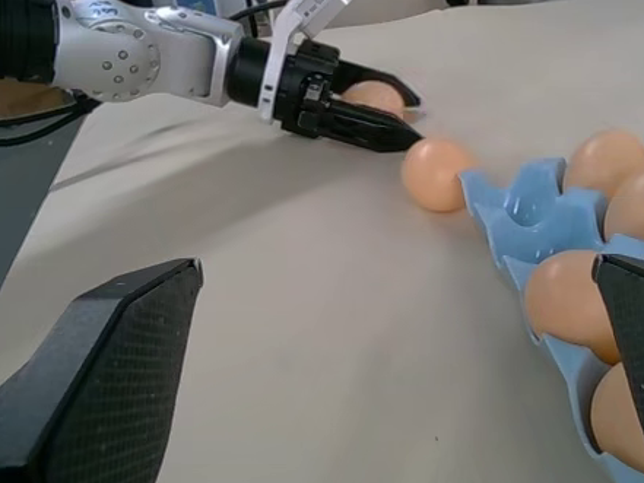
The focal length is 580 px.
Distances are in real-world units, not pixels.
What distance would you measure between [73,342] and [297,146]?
0.363 meters

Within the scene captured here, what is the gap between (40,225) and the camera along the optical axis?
365mm

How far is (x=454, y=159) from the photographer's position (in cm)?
31.2

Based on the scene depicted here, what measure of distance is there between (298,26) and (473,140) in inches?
5.70

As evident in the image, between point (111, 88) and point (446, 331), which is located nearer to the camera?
point (446, 331)

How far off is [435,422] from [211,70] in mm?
296

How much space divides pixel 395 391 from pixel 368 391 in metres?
0.010

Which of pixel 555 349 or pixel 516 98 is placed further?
pixel 516 98

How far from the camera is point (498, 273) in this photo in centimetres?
27.6

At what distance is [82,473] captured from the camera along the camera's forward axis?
0.064 m

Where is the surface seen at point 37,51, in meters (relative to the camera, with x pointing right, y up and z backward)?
(-0.167, 0.112, -0.350)

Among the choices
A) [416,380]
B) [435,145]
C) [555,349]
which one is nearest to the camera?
[555,349]

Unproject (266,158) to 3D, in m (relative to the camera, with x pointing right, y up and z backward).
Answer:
(-0.038, 0.059, -0.412)

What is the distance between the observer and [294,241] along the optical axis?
32.0cm

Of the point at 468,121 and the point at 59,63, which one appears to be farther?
the point at 468,121

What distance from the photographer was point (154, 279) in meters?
0.086

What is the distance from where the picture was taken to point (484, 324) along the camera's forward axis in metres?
0.248

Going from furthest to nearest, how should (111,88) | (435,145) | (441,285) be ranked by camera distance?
(111,88) → (435,145) → (441,285)

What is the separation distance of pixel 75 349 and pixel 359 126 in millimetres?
340

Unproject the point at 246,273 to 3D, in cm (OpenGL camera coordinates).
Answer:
(-3.8, -1.6, -30.0)

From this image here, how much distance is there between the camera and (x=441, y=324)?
0.251 metres

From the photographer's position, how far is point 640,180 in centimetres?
24.2
